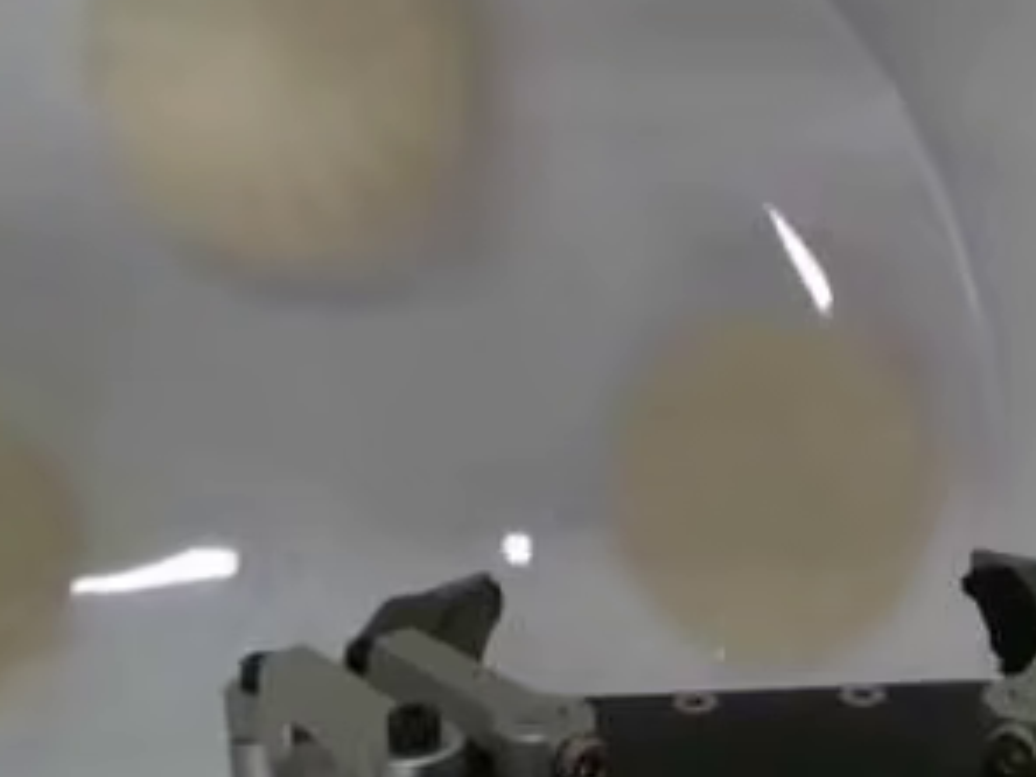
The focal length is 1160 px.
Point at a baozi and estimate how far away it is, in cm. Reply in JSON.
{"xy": [768, 481], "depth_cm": 29.4}
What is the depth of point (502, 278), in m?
0.273
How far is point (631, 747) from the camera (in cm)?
15.1
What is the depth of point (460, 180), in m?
0.269
